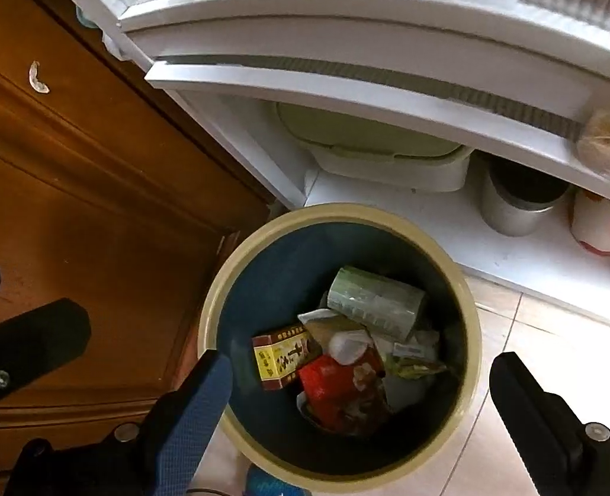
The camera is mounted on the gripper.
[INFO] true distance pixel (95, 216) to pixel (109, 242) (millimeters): 34
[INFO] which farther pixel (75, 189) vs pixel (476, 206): pixel (476, 206)
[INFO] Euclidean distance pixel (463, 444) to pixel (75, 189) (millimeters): 506
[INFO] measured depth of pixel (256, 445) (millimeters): 257
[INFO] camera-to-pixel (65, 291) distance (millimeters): 281
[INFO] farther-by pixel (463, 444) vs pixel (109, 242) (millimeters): 71
